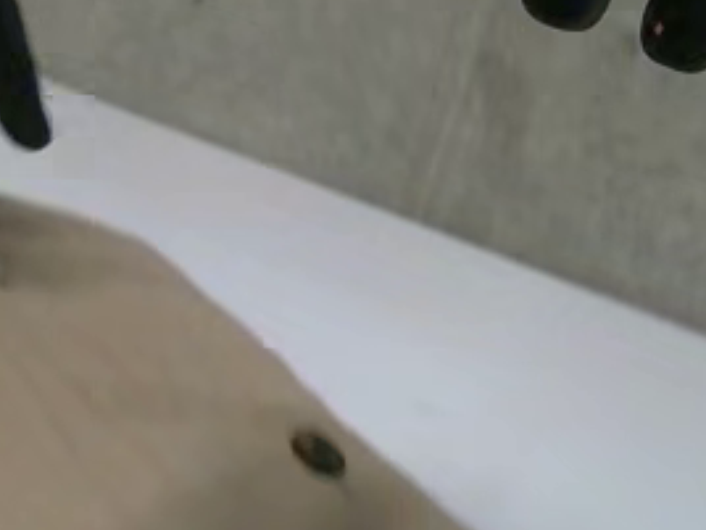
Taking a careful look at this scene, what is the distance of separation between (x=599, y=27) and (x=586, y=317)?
17.5cm

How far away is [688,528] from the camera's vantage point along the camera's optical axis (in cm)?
41.9

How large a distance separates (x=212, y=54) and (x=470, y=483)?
0.458m

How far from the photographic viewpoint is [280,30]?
74.0 centimetres

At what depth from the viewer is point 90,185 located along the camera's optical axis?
635mm

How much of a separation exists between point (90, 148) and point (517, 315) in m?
0.311

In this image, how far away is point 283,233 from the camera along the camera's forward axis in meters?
0.642

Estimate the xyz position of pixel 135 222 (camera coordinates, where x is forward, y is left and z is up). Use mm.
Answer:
(597, 127, 24)

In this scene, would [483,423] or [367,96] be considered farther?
[367,96]

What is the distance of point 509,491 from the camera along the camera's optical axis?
410mm

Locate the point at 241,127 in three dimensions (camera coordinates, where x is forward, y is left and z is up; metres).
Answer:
(0.771, 0.084, 0.101)

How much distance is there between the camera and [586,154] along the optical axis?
2.182 ft

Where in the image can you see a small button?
[317,457]

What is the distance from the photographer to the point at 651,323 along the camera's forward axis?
2.123 feet

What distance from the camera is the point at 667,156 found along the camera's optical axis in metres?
0.644

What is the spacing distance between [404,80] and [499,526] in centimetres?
39.1

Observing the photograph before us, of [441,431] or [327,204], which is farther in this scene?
[327,204]
